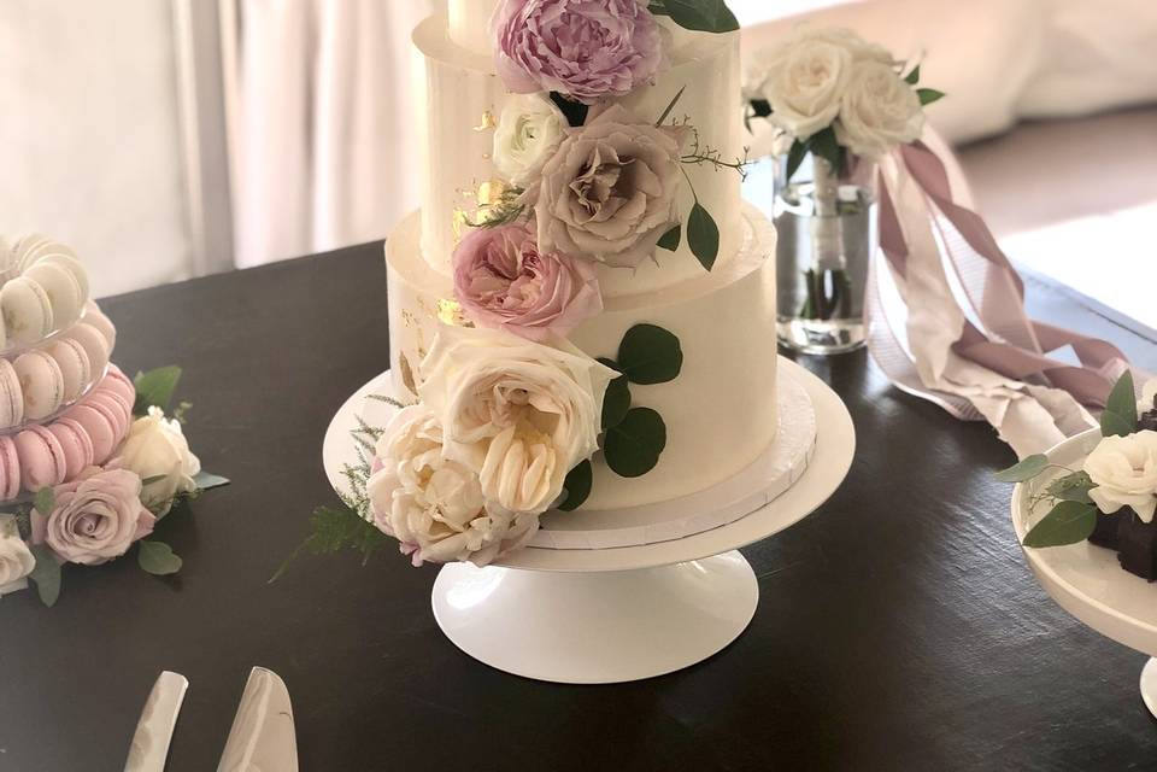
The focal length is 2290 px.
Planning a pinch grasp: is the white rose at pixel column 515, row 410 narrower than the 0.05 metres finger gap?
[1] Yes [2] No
2
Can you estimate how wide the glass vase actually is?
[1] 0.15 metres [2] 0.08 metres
2
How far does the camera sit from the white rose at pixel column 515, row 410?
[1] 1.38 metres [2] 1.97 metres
1
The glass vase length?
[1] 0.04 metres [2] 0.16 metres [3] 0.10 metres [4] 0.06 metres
2
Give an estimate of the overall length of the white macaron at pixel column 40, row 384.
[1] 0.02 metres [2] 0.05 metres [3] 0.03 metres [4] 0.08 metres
2
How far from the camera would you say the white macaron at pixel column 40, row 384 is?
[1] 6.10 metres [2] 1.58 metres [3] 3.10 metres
2
